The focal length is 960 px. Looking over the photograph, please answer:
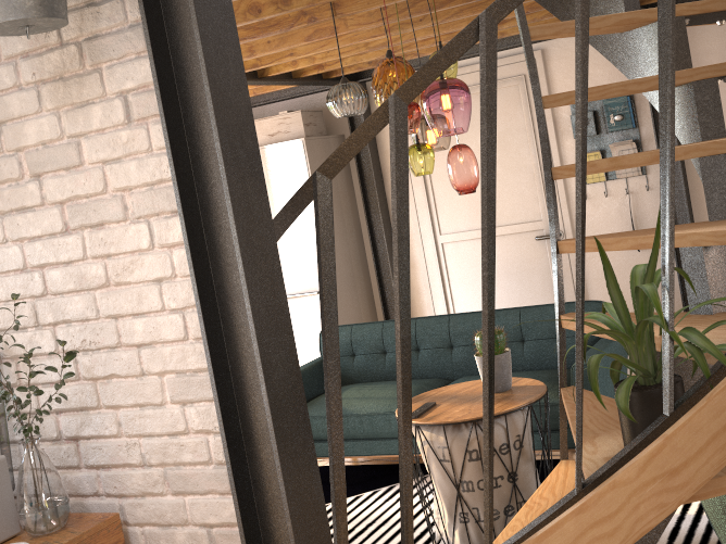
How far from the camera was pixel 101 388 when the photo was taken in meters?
2.35

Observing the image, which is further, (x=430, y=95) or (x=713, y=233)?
(x=430, y=95)

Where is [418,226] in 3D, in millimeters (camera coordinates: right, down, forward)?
(416, -339, 7121)

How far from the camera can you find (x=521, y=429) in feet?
13.0

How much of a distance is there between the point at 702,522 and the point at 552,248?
65.6 inches

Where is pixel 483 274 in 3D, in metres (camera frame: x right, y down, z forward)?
(0.26, 0.00, 2.04)

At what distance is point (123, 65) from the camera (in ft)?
7.08

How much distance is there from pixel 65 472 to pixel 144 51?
3.47ft

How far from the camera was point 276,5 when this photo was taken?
4001mm

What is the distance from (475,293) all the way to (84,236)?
4945 mm

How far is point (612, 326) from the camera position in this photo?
226 cm

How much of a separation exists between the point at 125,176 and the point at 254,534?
0.84 meters

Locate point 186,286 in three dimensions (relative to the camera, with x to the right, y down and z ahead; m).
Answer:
(-0.39, 0.03, 2.17)

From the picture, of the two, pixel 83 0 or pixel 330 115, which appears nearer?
pixel 83 0

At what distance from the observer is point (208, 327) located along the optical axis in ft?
6.74

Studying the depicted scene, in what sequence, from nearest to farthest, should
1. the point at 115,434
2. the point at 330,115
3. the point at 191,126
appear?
the point at 191,126 → the point at 115,434 → the point at 330,115

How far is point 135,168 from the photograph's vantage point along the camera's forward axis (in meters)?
2.19

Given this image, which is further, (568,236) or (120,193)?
(568,236)

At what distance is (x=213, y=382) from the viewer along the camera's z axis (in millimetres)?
2058

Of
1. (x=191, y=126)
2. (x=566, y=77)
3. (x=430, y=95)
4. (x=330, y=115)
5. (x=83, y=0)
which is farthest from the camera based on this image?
(x=330, y=115)

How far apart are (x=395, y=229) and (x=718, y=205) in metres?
1.14

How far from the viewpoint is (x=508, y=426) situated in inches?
155

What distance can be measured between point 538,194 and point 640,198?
710mm
